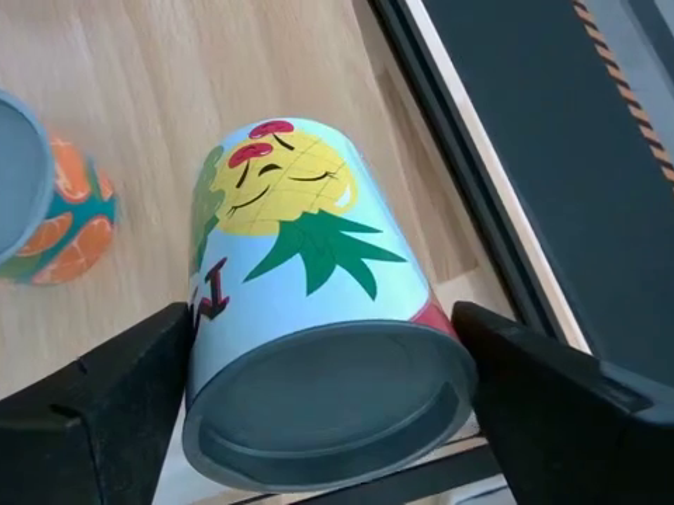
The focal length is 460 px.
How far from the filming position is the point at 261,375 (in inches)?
3.76

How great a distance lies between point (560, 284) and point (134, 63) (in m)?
0.339

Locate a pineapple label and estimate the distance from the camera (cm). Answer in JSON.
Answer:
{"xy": [308, 281], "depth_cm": 8.6}

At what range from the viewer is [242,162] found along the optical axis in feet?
0.385

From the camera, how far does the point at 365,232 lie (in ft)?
0.322

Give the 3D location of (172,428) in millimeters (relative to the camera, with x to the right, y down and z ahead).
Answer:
(-33, 36, 90)

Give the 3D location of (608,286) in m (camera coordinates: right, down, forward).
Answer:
(0.698, 0.089, 1.255)

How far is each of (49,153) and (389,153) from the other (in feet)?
0.455

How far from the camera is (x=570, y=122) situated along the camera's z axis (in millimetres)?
1301

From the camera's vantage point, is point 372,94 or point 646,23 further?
point 646,23

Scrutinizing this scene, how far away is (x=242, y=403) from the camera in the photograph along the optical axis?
3.85 inches

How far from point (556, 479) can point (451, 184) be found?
30.8 cm

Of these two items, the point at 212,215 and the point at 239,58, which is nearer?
the point at 212,215

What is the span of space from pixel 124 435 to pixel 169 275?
0.131m

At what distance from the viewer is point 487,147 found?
0.368m

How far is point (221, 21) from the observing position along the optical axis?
0.211 metres

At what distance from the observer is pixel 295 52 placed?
214 millimetres
